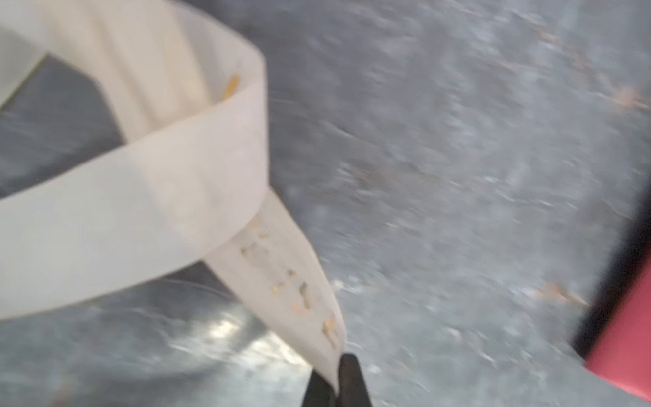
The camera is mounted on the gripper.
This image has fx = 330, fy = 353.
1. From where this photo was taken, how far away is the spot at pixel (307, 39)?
Approx. 0.100 m
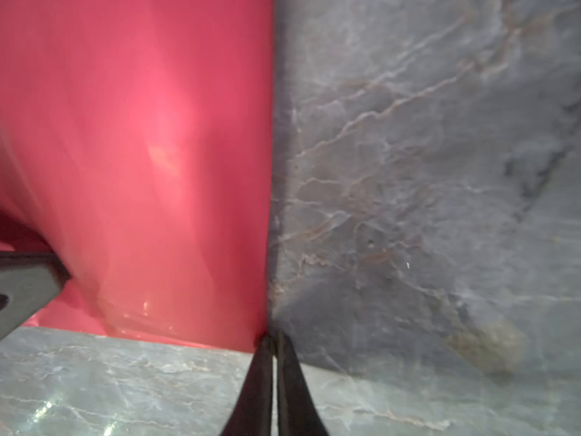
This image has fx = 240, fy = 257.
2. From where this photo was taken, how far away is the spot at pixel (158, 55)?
Approx. 0.059 m
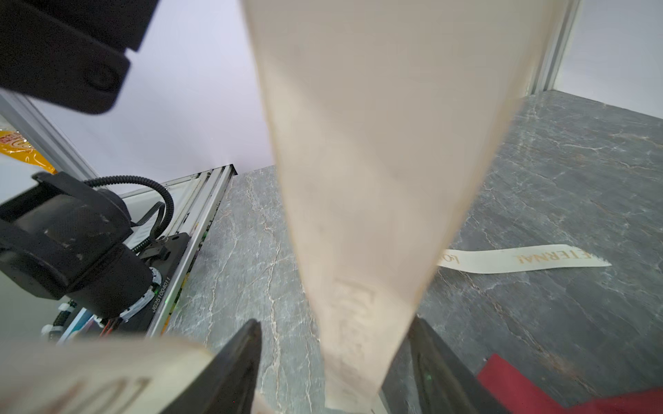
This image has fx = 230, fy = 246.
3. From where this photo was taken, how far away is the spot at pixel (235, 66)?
Approx. 0.449 m
